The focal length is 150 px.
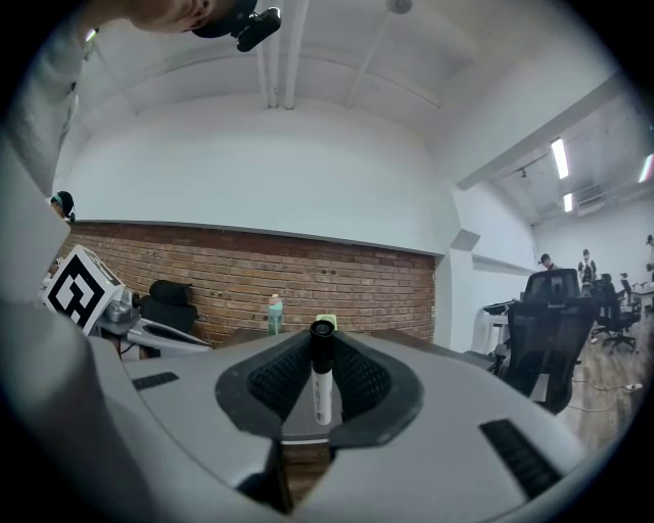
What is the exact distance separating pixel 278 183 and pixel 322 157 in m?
0.446

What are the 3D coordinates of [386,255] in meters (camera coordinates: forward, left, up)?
(1.267, -0.530, 0.016)

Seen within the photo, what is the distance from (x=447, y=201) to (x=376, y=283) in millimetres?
1077

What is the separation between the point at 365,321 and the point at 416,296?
21.87 inches

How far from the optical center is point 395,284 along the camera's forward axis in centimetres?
124.3

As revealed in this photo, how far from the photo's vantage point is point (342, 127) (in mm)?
1286

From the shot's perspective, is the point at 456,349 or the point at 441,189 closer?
the point at 456,349

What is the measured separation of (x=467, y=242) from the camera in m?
1.188

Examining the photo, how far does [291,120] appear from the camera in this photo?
1175mm

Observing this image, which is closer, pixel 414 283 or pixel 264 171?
pixel 264 171

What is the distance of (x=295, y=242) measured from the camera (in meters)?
1.127

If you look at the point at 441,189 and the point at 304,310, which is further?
the point at 441,189

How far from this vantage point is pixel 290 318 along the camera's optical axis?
3.373ft

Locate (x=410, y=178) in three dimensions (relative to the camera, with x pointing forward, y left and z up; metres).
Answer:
(1.333, -0.856, 0.798)

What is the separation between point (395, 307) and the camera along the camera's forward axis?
3.961ft

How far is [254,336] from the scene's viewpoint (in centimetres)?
83.2

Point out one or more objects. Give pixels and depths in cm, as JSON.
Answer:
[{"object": "white marker", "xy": [322, 380], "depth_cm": 10.6}]

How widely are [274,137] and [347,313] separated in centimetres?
158.2
